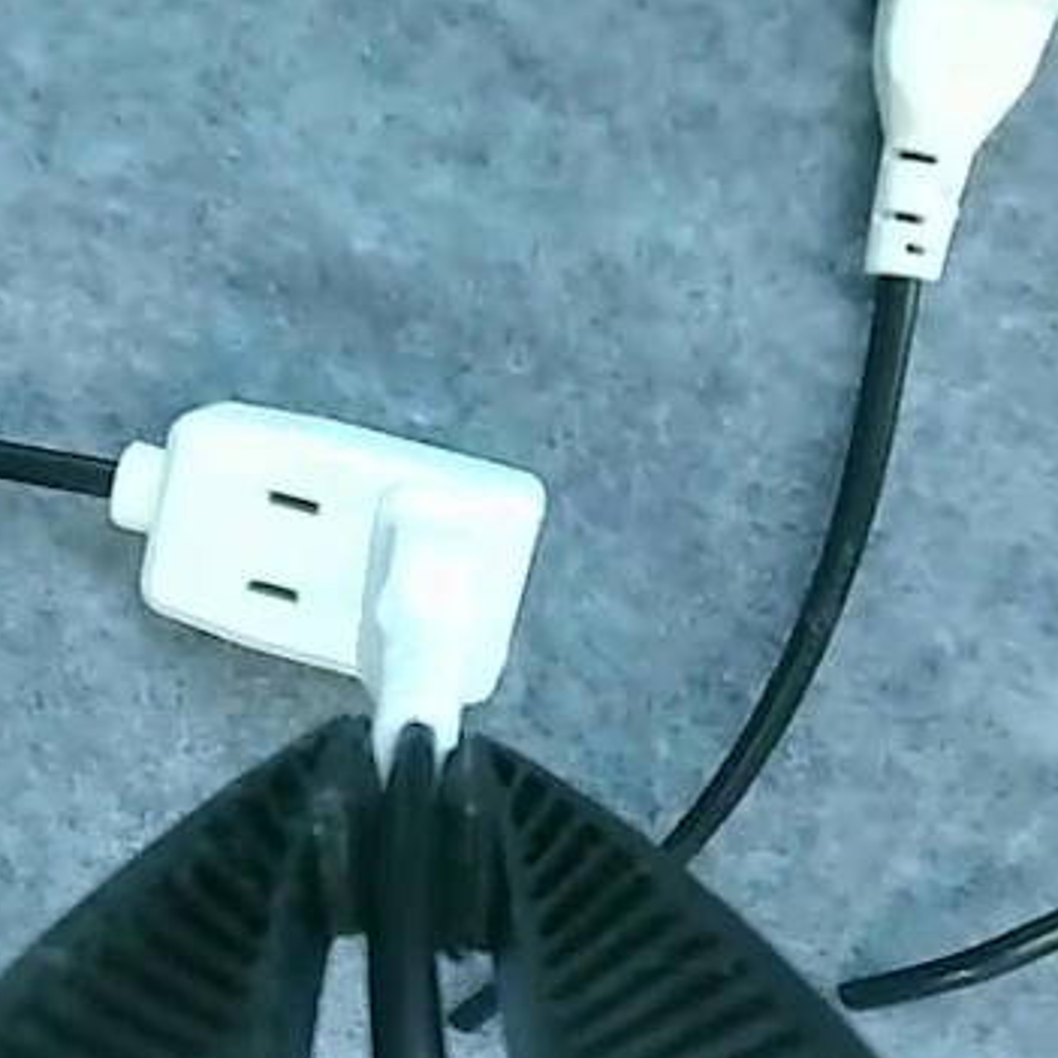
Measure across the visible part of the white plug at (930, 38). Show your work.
Real size: about 2.0 cm
Edges: (878, 11), (1025, 86)
Apparent size = sqrt((1025 - 878)^2 + (86 - 11)^2) = 165 px
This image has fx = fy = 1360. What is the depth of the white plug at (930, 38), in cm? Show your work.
Distance = focal length * real size / apparent size = 1360 * 2.0 / 165 = 16.5 cm
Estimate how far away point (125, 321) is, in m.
0.19
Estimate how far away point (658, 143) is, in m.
0.18
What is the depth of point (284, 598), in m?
0.18
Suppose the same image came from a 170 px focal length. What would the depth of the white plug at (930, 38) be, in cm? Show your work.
Distance = focal length * real size / apparent size = 170 * 2.0 / 165 = 2.1 cm
